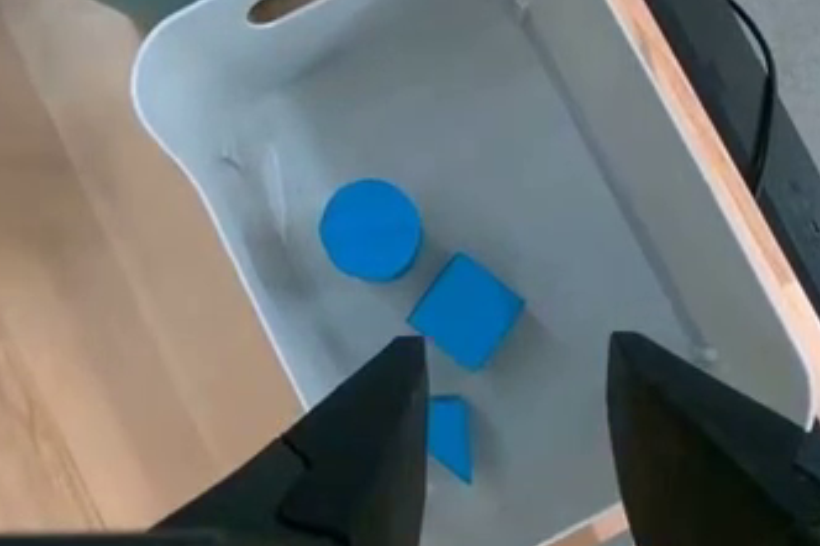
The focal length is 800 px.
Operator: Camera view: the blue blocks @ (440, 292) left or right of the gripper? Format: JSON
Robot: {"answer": "left"}
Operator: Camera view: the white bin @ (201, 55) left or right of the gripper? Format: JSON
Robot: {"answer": "left"}
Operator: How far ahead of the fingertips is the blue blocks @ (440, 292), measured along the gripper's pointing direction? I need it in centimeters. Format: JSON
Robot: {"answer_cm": 15.5}
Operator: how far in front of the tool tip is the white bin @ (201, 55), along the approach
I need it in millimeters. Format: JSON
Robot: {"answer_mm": 164}
